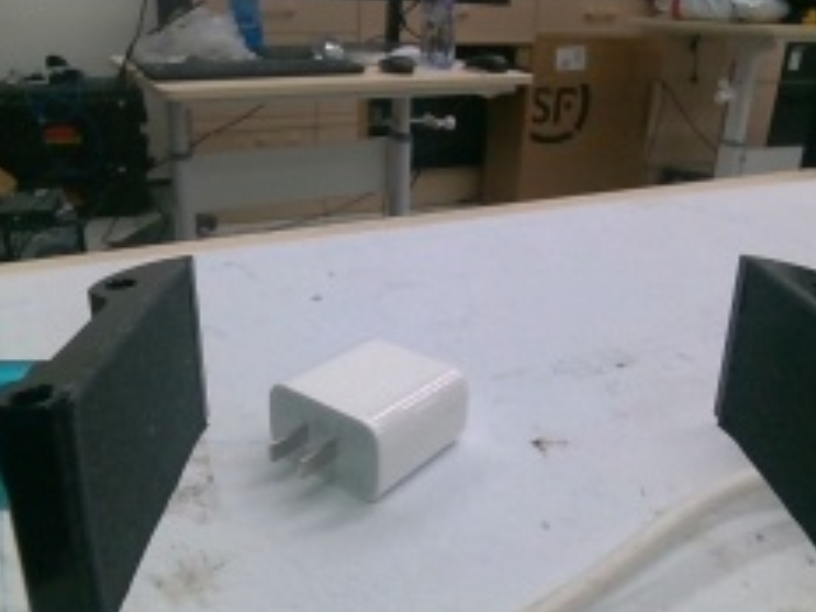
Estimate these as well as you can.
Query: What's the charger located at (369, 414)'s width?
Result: 5.6 centimetres.
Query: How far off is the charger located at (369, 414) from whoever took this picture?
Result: 22.8 centimetres.
